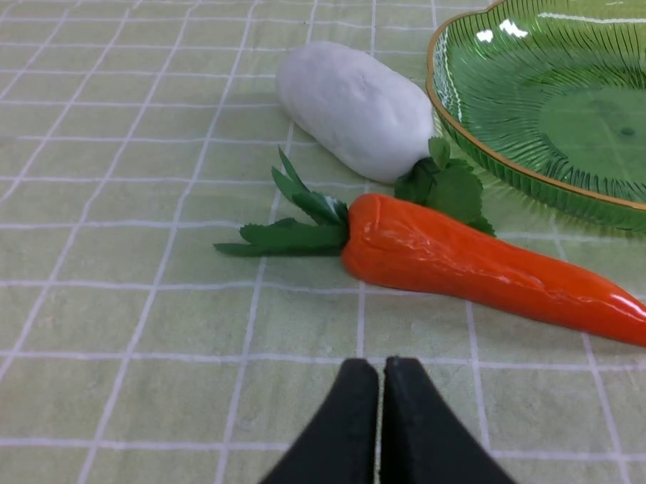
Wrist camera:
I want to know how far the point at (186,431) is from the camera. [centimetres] 24.2 centimeters
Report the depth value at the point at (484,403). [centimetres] 24.4 centimeters
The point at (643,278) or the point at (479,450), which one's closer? the point at (479,450)
